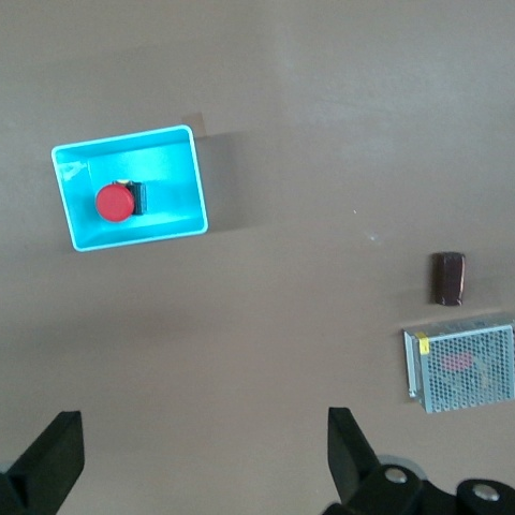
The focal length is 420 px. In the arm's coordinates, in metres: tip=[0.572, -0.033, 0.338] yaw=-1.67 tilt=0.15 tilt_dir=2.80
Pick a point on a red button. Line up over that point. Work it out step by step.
Red button: pixel (115, 203)
Going straight down, the gripper lands at: (235, 248)
Offset right in the image: about -0.117 m
Offset up in the image: about 0.064 m
Image right, in the arm's axes = (cos(yaw), sin(yaw)) = (cos(-1.67), sin(-1.67)) = (-0.099, -0.995)
Image up, in the arm's axes = (-sin(yaw), cos(yaw)) = (0.995, -0.099)
Move = offset right * image right + offset up * image up = -0.117 * (-0.099, -0.995) + 0.064 * (0.995, -0.099) = (0.075, 0.110) m
New position = tip + move = (0.572, -0.033) + (0.075, 0.110) = (0.647, 0.077) m
Distance to move = sqrt(0.075^2 + 0.110^2) = 0.133 m
Lined up already (within 0.02 m)? 0.133 >= 0.02, so no
